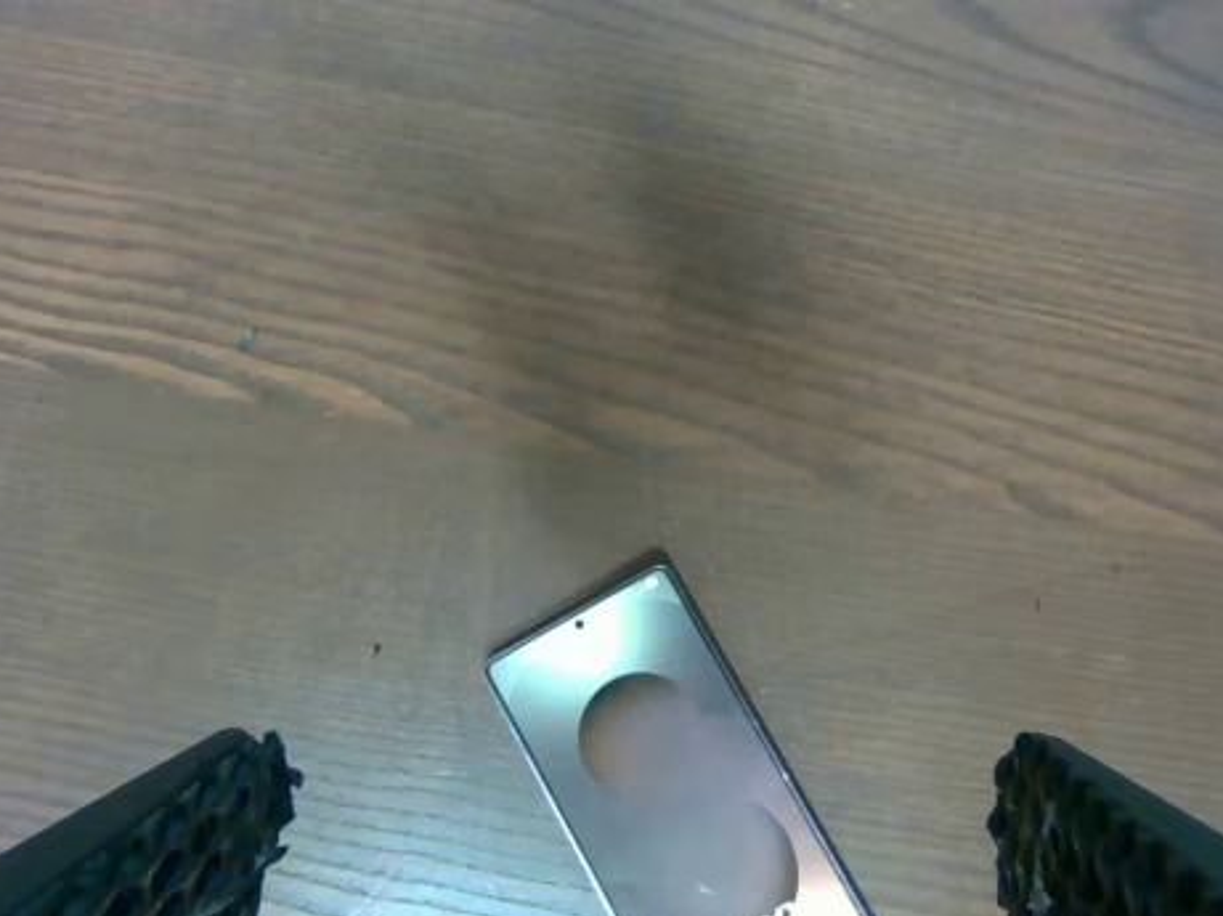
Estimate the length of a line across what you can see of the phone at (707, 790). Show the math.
Real size: about 8.0 cm
Edge pixels: (583, 862), (777, 751)
Size in pixels = sqrt((777 - 583)^2 + (862 - 751)^2) = 224 px
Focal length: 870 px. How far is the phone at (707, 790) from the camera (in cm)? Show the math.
Distance from the camera = focal length * real size / size in pixels = 870 * 8.0 / 224 = 31.1 cm
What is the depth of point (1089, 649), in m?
0.341
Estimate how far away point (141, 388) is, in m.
0.326
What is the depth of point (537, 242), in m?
0.354
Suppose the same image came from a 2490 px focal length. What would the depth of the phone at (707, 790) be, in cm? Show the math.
Distance from the camera = focal length * real size / size in pixels = 2490 * 8.0 / 224 = 88.9 cm
